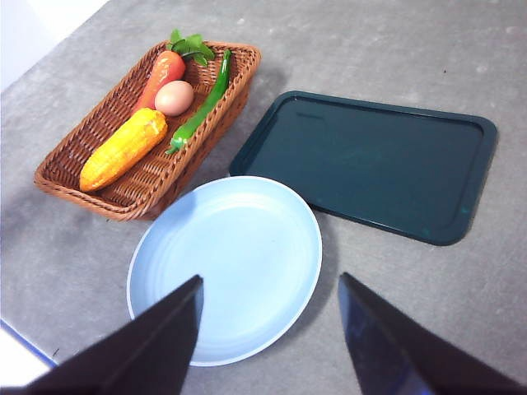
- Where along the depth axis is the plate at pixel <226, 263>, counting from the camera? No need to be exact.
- Around 0.39 m.
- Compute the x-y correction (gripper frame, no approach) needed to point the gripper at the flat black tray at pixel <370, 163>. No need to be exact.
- The gripper should go 0.11 m to the right and 0.04 m down.
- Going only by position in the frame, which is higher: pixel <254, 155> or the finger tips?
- In the frame, pixel <254, 155> appears higher than the finger tips.
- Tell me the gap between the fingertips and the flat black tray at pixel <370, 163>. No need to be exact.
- Close to 0.31 m.
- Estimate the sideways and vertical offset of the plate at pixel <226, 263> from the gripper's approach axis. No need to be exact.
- To center the plate at pixel <226, 263> on the tool axis, the gripper moves 0.05 m to the left and 0.13 m down.
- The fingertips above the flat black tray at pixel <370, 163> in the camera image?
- No.
